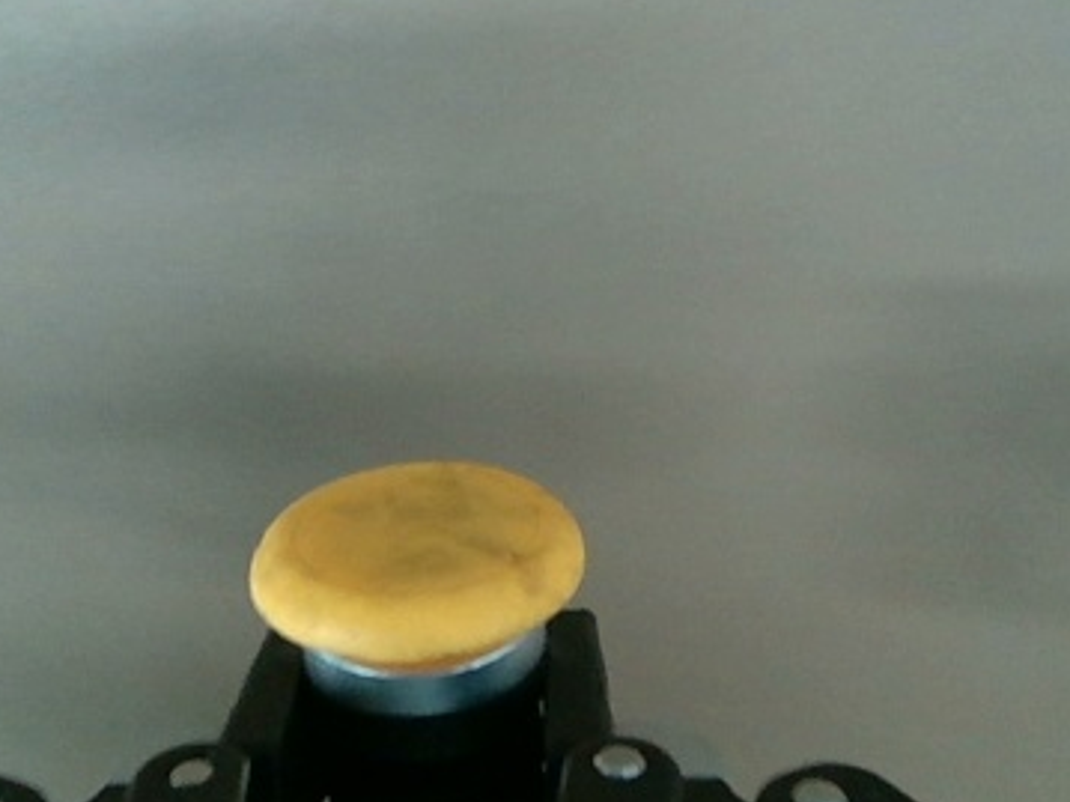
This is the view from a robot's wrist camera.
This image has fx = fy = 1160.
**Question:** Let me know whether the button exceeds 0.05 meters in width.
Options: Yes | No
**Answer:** No

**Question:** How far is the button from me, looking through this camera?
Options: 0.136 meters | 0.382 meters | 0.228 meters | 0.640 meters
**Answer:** 0.136 meters

